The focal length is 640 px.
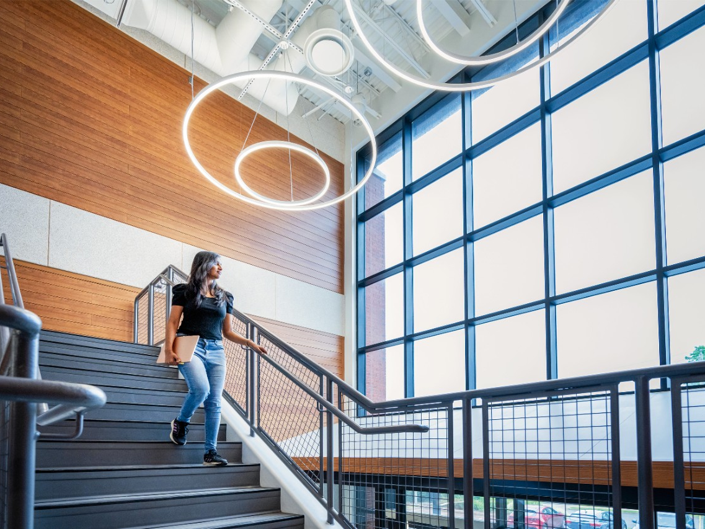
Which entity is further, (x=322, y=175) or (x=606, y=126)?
(x=322, y=175)

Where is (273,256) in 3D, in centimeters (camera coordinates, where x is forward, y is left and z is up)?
(1012, 126, 13)

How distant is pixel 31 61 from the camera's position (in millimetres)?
7515

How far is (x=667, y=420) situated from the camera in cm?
510

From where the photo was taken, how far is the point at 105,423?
13.4 ft

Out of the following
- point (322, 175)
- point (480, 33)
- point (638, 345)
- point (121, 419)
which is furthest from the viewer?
point (322, 175)

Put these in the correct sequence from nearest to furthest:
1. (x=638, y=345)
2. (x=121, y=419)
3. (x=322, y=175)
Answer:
(x=121, y=419), (x=638, y=345), (x=322, y=175)

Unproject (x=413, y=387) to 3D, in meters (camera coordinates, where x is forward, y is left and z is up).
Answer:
(9.86, -0.94, -1.91)

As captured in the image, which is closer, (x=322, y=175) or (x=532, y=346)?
(x=532, y=346)

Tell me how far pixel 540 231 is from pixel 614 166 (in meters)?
1.26

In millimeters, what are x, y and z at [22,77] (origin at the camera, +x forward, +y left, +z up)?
(7397, 3867, 2188)

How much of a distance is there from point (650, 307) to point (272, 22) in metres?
6.52

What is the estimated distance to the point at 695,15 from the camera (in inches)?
270

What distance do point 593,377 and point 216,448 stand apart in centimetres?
261

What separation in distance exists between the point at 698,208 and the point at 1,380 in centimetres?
707

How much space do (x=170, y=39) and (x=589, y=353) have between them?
261 inches

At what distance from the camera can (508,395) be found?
309 centimetres

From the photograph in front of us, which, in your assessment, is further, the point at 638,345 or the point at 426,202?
the point at 426,202

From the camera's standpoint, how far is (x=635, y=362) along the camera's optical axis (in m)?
7.08

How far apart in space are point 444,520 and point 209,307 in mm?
2062

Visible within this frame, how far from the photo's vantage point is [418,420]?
3759 mm

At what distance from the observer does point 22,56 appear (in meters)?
7.43

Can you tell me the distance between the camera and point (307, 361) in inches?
177
